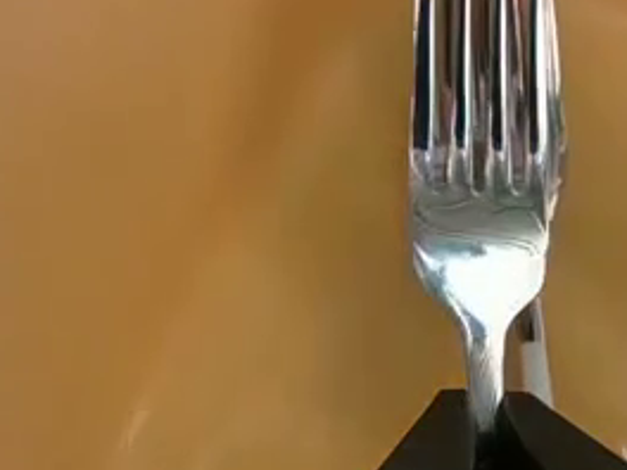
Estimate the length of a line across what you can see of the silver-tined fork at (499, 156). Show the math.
Actual size ~ 2.3 cm
Opposite edges: (412, 154), (561, 158)
Size in the image = sqrt((561 - 412)**2 + (158 - 154)**2) = 149 px
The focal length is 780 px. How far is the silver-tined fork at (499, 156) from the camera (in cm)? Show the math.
Depth = focal length * actual size / size in the image = 780 * 2.3 / 149 = 12.0 cm
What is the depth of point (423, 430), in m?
0.094
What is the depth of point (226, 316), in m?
0.141
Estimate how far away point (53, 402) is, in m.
0.116
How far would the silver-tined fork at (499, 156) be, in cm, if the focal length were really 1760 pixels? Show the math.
Depth = focal length * actual size / size in the image = 1760 * 2.3 / 149 = 27.2 cm
